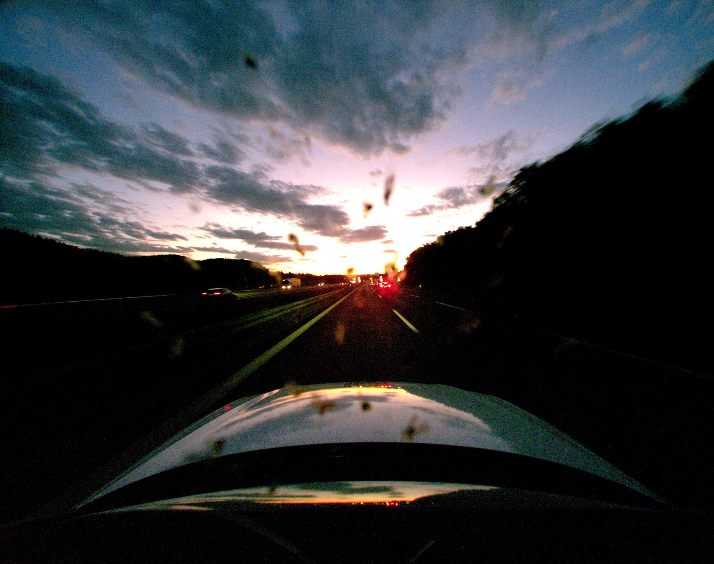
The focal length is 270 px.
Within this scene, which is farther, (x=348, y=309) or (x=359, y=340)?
(x=348, y=309)

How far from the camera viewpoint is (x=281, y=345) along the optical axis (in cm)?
656

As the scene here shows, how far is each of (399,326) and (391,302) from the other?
421 inches

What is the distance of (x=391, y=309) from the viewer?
14.9 metres

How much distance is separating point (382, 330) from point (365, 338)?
1370 millimetres

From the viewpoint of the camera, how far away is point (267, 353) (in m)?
5.79

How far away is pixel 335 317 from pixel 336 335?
3.97m

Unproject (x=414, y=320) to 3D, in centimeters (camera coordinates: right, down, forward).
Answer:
(205, 153, 1048)

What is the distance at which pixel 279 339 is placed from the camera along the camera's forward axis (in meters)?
7.21

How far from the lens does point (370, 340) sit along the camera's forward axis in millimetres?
7011

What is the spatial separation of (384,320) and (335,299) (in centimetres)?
1365

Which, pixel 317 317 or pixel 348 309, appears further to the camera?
pixel 348 309

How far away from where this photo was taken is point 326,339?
721 cm

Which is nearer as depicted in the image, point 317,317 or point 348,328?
point 348,328

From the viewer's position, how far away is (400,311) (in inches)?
528

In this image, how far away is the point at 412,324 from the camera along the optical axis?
9409 millimetres

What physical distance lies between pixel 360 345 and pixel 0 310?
75.4ft

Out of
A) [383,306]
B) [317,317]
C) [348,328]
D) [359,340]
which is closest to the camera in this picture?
[359,340]

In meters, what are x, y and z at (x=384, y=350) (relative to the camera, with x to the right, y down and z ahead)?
(0.50, 1.53, 5.90)

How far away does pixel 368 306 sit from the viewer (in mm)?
16523

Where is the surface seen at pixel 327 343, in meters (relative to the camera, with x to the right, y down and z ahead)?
(-0.86, 1.55, 6.63)

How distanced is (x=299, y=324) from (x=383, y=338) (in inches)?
156

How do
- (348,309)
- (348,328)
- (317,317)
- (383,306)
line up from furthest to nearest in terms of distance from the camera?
(383,306), (348,309), (317,317), (348,328)
